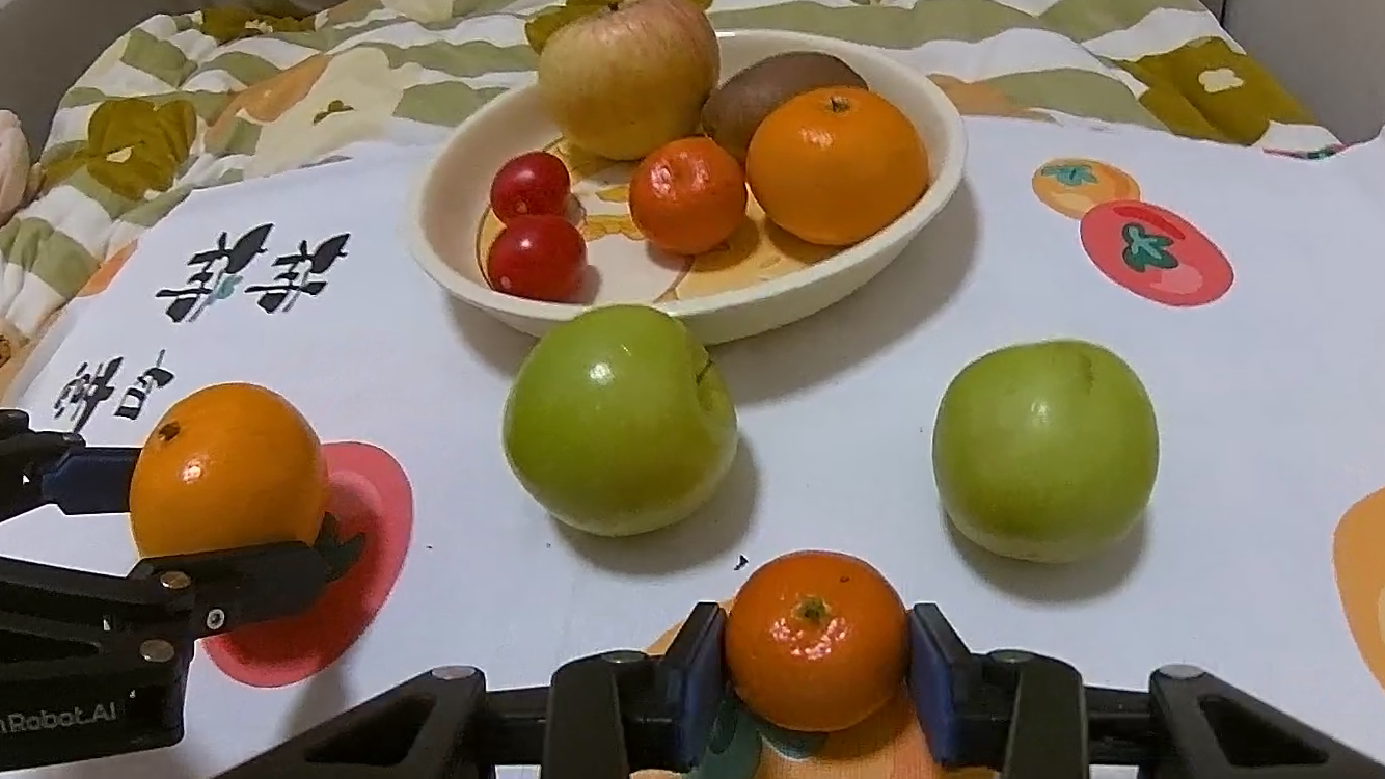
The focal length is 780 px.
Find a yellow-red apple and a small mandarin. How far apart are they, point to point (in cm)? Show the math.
Yellow-red apple: pixel (626, 76), depth ≈ 25.6 cm
Small mandarin: pixel (815, 642), depth ≈ 12.7 cm
Difference in the image plane ≈ 17.9 cm
Depth difference = 25.6 - 12.7 = 12.9 cm
Distance = √(difference in the image plane² + depth difference²) = √(17.9² + 12.9²) = 22.1 cm
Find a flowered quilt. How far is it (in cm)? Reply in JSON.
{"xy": [278, 71], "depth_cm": 91.8}
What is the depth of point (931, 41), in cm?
70.5
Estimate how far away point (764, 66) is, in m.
0.274
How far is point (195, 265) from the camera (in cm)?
29.5
